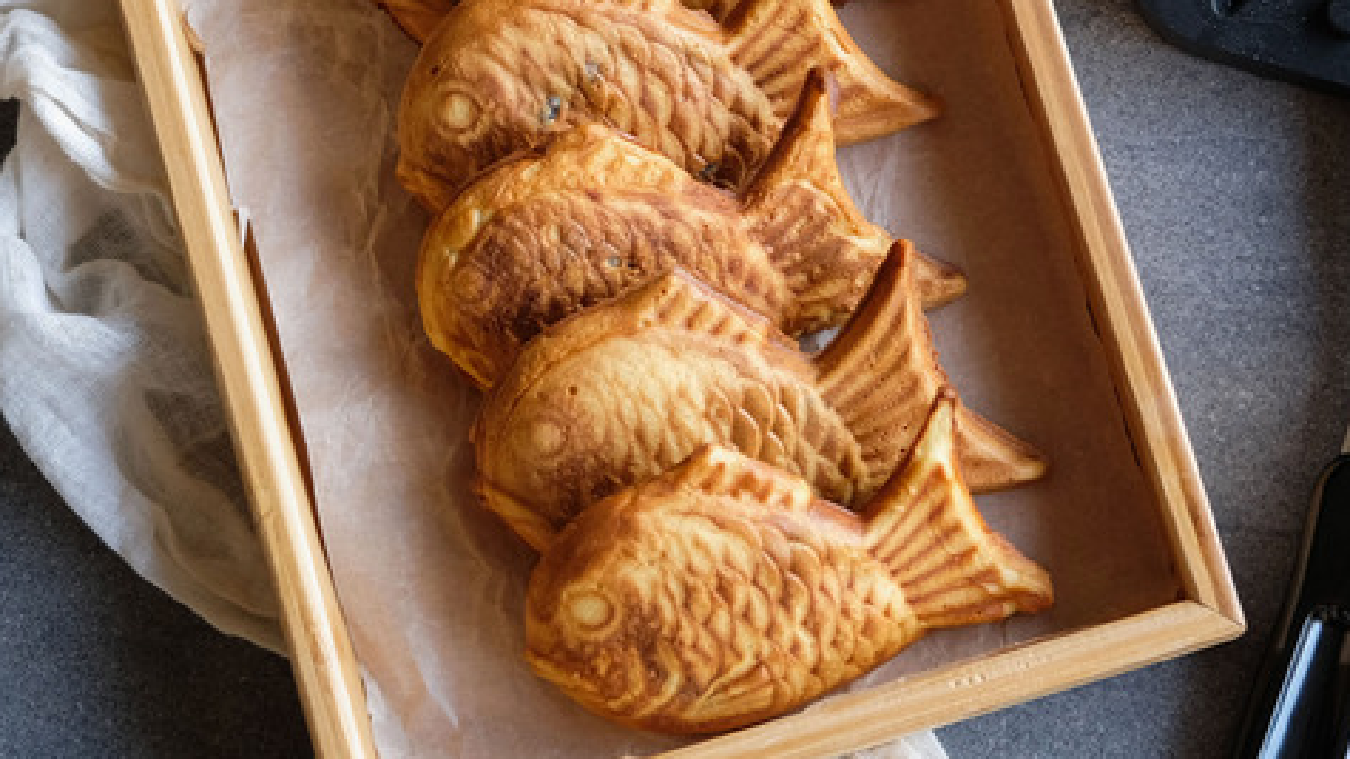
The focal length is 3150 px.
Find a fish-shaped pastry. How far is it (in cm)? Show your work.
Pixel: (717, 396)
Edges: (478, 419), (1030, 447)
Size in pixels = √((1030 - 478)² + (447 - 419)²) = 553 px
Real size ≈ 13.2 cm
Distance = focal length × real size / size in pixels = 3150 × 13.2 / 553 = 75.2 cm
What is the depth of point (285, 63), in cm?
81.0
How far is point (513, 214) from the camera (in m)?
0.75
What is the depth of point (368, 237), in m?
0.80
